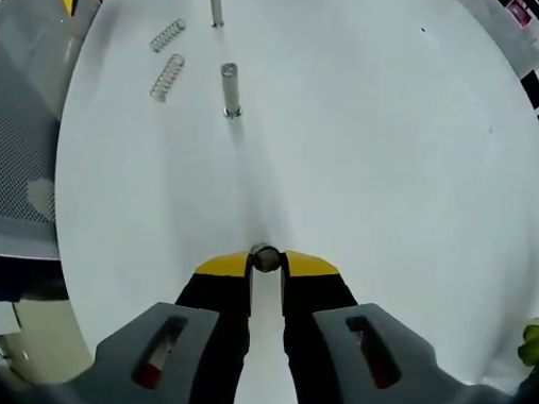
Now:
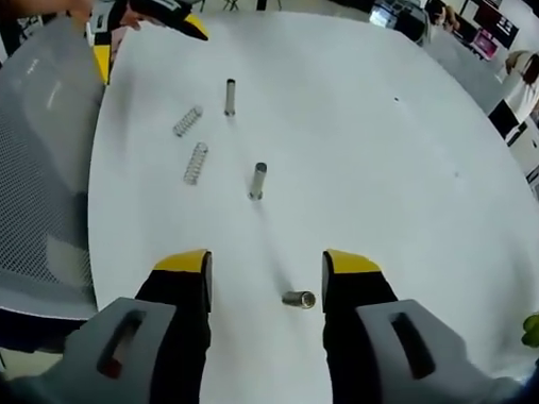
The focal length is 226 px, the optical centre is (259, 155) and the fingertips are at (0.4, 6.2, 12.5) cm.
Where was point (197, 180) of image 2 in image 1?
[167, 94]
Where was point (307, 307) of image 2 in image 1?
[268, 271]
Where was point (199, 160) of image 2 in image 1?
[172, 73]
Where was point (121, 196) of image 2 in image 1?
[89, 119]
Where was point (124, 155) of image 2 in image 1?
[100, 77]
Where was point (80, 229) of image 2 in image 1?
[51, 159]
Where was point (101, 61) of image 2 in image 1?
out of view
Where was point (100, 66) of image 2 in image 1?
out of view
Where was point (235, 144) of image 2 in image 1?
[218, 57]
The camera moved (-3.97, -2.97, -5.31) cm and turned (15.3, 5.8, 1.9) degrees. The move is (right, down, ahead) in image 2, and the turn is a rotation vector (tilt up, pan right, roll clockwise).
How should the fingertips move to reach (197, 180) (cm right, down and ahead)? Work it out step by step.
Same point in image 1: (167, 94)
Lens distortion: too large to triangulate
Depth ≈ 25.6 cm
Right of the camera ≈ -7.2 cm
Down from the camera ≈ 3.0 cm
Offset = (right, down, depth) − fingertips = (-7.2, 3.0, 25.6) − (0.4, 6.2, 12.5) = (-7.6, -3.2, 13.1) cm
Would closing now pinch that exact spot? no
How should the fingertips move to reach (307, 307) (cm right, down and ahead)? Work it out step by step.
Same point in image 1: (268, 271)
Lens distortion: too large to triangulate
Depth ≈ 14.1 cm
Right of the camera ≈ 3.7 cm
Down from the camera ≈ 11.7 cm
Offset = (right, down, depth) − fingertips = (3.7, 11.7, 14.1) − (0.4, 6.2, 12.5) = (3.3, 5.5, 1.6) cm
Would closing now pinch that exact spot? no
